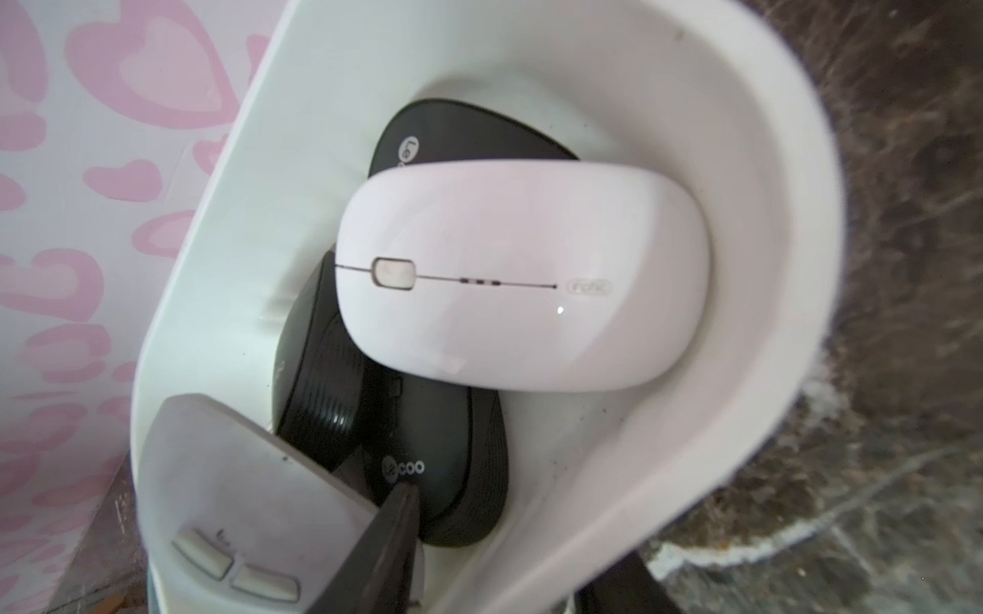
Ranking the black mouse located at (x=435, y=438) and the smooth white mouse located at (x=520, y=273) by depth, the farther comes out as the black mouse.
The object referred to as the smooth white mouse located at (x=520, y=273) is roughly four inches long.
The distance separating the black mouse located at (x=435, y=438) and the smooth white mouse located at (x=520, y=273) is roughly three inches.
